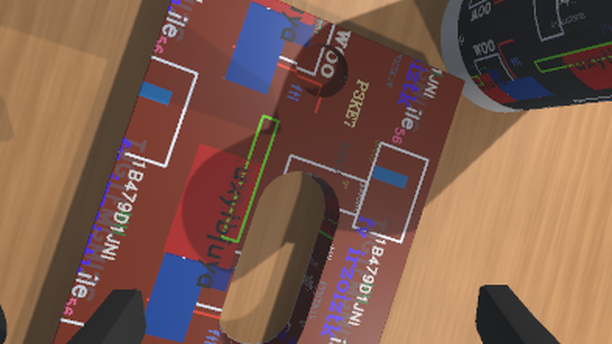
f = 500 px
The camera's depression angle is 76 degrees.
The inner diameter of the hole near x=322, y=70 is 21 mm.
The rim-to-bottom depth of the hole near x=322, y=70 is 6 mm.
